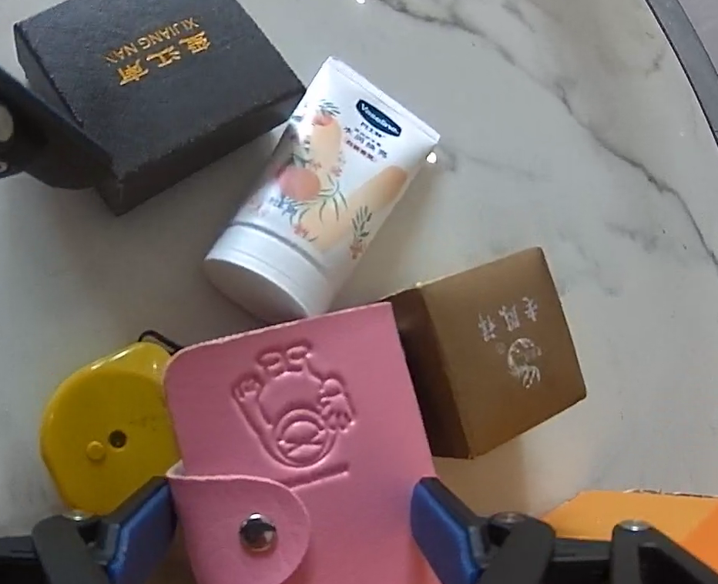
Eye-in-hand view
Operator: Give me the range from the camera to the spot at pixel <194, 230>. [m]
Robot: About 0.194 m
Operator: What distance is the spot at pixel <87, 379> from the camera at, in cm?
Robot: About 15.1 cm
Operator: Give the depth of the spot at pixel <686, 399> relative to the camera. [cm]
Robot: About 29.1 cm
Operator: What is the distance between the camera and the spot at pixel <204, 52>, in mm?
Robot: About 173 mm
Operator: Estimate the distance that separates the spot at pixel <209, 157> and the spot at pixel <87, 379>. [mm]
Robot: About 84 mm
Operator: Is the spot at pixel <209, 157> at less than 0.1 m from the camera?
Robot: No
